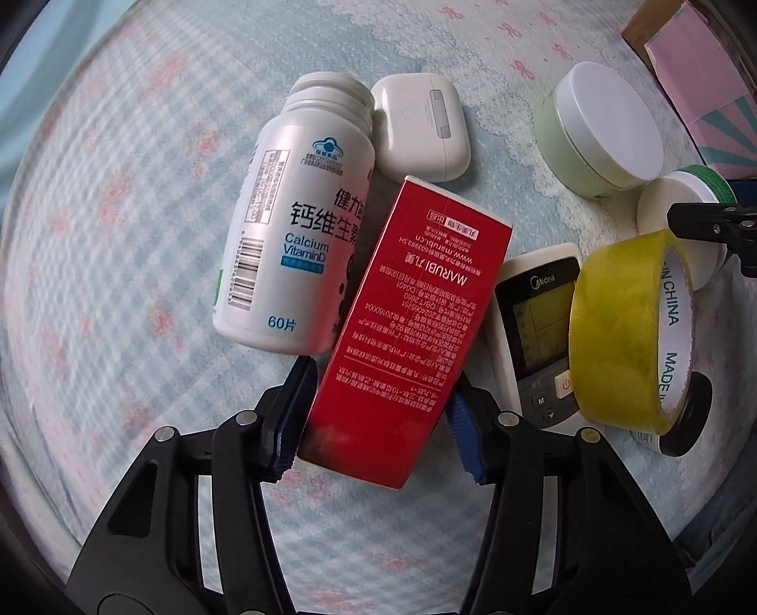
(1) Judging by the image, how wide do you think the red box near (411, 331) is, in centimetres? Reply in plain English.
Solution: To grasp the red box near (411, 331), the gripper must open about 4.0 cm.
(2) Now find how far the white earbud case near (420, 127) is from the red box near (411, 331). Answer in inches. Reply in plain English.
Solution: Taking depth into account, the red box near (411, 331) and the white earbud case near (420, 127) are 3.3 in apart.
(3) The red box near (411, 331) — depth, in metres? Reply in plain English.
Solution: Relative to the camera, the red box near (411, 331) sits at a depth of 0.089 m.
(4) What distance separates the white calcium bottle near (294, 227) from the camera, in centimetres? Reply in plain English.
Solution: Looking through the camera, the white calcium bottle near (294, 227) is about 8.5 cm away.
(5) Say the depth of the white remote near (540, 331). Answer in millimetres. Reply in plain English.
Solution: The estimated depth of the white remote near (540, 331) from the camera is 111 mm.
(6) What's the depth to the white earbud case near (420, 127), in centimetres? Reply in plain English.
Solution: The camera is separated from the white earbud case near (420, 127) by 11.0 cm.
